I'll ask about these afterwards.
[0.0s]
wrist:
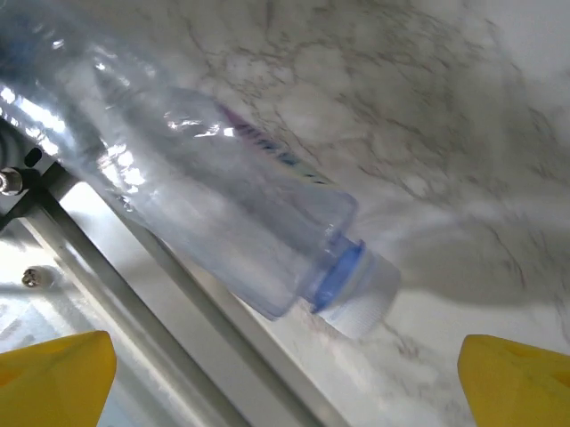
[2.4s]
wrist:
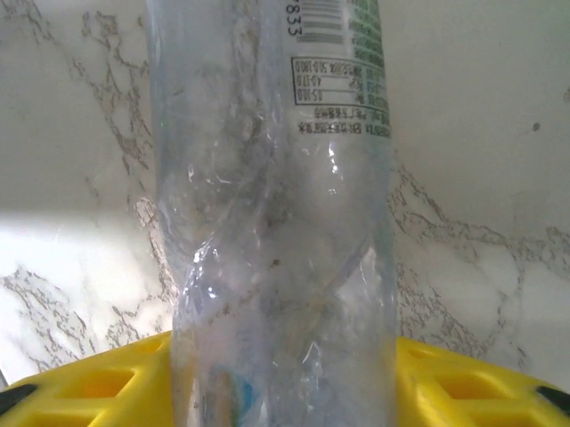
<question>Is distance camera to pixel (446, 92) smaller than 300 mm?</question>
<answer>yep</answer>
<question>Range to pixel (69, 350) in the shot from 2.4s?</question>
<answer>I'd say 117 mm.</answer>
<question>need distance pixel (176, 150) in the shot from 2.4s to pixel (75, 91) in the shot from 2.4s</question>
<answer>That's roughly 40 mm.</answer>
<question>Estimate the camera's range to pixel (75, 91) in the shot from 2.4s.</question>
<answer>Pixel (75, 91) in the shot from 2.4s sits about 113 mm away.</answer>
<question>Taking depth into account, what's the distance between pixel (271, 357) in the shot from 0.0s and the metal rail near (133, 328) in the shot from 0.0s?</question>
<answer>Around 72 mm.</answer>
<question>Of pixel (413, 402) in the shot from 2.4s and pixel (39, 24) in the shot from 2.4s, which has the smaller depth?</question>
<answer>Pixel (413, 402) in the shot from 2.4s is in front.</answer>
